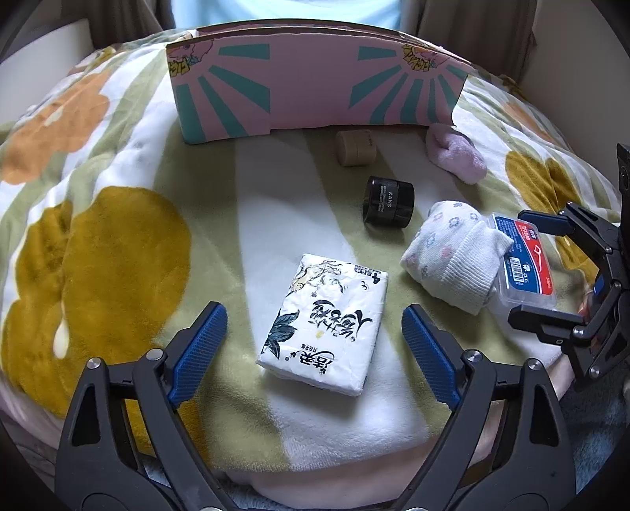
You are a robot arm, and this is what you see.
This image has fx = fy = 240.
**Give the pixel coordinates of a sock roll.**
column 453, row 256

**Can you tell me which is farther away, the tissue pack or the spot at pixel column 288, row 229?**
the spot at pixel column 288, row 229

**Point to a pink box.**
column 315, row 85

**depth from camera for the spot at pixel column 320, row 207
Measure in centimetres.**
around 18cm

